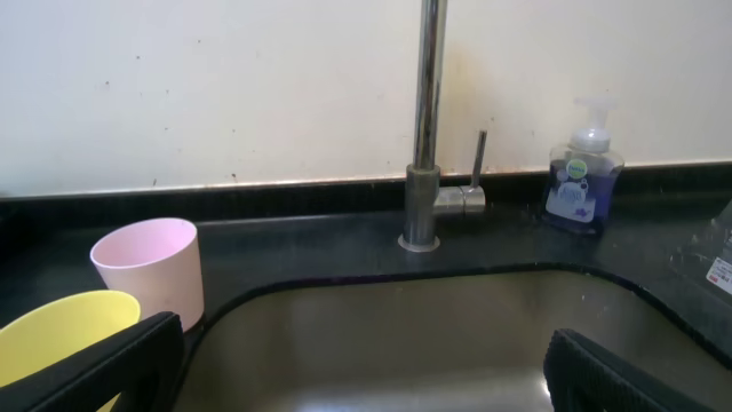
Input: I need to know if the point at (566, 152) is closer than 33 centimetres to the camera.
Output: no
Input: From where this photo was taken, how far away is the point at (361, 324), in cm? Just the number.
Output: 38.2
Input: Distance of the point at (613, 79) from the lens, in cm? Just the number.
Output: 45.5
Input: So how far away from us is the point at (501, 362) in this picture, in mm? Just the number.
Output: 425
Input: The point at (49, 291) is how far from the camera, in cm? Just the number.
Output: 37.1
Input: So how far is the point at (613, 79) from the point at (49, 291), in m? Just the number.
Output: 0.669
